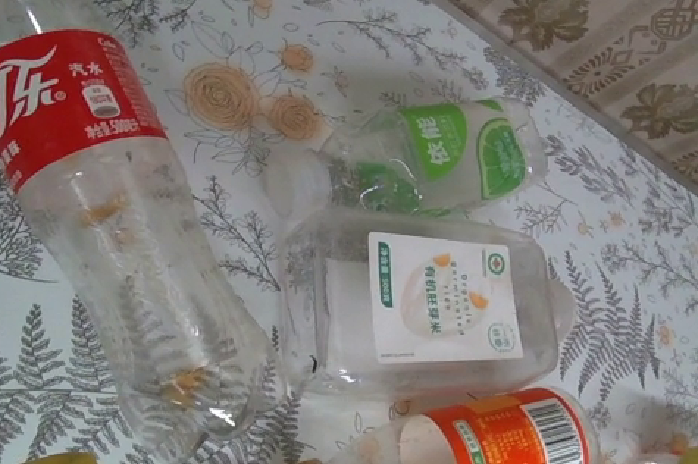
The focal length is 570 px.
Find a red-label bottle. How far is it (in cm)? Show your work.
Pixel: (63, 194)
Edge pixels: (19, 205), (164, 134)
Size in the image = √((164 - 19)² + (205 - 134)²) = 161 px
True size ≈ 5.9 cm
Distance = focal length · true size / size in the image = 570 · 5.9 / 161 = 20.9 cm
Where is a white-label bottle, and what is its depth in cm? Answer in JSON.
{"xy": [416, 304], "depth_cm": 26.9}
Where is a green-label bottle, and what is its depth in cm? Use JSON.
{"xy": [447, 157], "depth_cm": 29.4}
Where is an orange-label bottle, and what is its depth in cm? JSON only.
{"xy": [482, 461], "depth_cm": 25.6}
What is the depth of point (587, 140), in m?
0.450
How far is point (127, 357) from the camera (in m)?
0.215
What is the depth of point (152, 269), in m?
0.217
